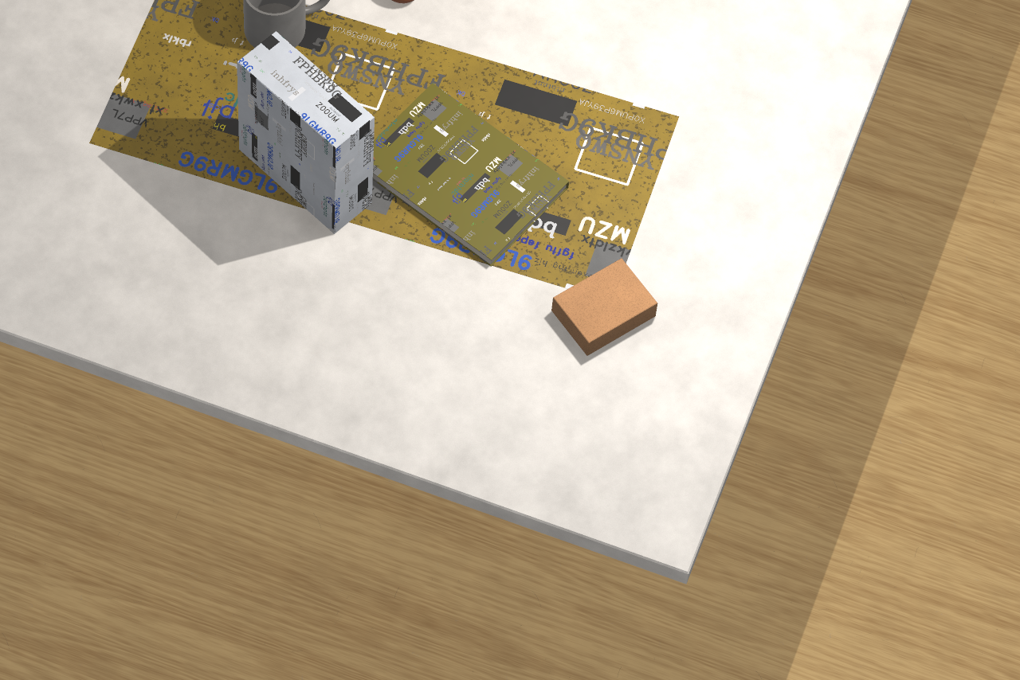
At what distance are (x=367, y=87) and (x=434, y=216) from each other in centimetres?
21.0

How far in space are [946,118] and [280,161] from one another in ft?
4.661

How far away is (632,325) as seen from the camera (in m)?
4.367

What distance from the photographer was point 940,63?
18.140ft

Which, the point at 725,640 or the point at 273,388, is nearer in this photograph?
the point at 273,388

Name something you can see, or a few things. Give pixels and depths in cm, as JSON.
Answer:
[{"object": "box", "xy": [305, 132], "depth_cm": 429.1}]

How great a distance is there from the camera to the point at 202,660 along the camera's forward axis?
16.383 ft

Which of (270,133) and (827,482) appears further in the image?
(827,482)

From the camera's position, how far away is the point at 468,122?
4492 millimetres

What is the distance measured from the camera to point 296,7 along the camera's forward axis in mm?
4480

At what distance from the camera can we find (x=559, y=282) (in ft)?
14.454

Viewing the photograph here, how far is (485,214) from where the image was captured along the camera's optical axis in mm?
4429

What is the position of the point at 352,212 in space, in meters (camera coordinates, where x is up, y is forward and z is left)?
(0.152, 4.419, 0.187)

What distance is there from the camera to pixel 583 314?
4.348 meters

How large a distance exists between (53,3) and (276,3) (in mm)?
273

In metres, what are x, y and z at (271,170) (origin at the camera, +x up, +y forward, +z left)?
(0.203, 4.440, 0.285)

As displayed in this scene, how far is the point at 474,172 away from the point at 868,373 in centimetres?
100.7
